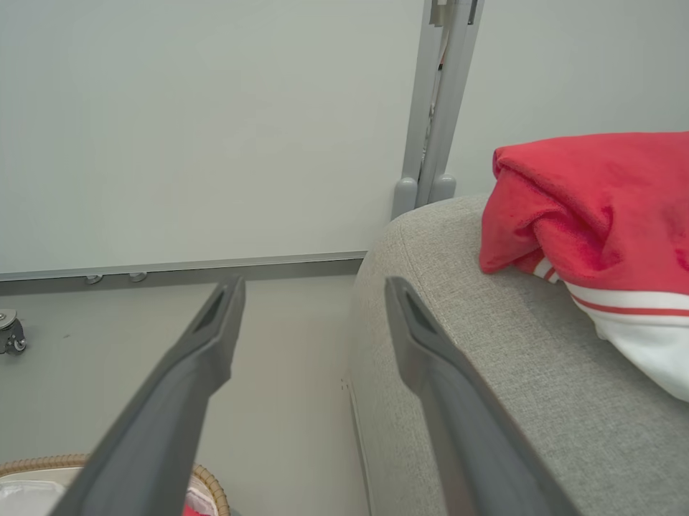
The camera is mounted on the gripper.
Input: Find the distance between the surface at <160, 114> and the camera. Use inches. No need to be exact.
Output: 20 inches.
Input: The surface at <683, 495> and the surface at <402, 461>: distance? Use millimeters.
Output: 143 millimeters.
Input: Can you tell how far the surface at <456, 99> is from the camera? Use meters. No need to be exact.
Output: 0.57 meters.
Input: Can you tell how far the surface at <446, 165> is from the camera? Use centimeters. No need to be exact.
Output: 64 centimeters.
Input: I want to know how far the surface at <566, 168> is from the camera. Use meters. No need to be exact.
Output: 0.22 meters.
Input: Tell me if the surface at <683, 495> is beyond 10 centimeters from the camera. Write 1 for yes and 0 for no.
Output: 1
